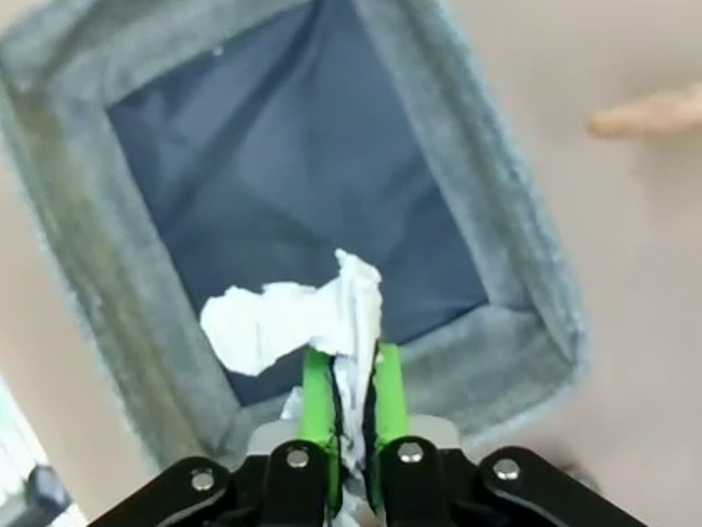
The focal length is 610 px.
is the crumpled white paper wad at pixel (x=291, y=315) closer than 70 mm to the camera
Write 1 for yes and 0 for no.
0

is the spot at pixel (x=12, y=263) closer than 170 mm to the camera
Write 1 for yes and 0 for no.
0

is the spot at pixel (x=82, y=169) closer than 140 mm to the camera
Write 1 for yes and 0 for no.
0

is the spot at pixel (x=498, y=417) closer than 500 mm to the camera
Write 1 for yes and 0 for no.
1

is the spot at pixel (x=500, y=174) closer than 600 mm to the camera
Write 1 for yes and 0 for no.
1

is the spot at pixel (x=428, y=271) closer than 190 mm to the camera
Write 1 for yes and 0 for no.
0

